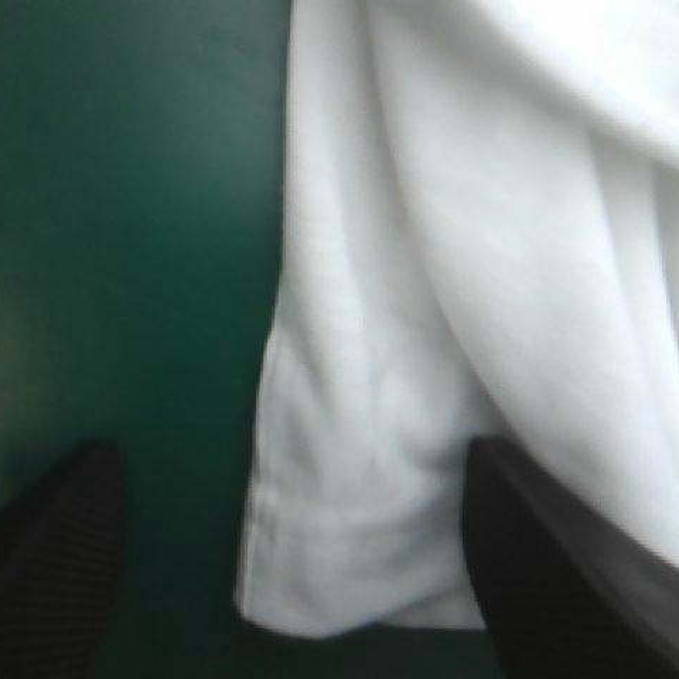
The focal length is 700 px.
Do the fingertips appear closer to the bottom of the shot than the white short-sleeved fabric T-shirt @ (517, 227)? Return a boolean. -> true
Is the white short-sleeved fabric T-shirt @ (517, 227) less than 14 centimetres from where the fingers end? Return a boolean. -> true
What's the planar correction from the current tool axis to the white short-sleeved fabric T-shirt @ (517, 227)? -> right 3.4 centimetres, up 4.4 centimetres
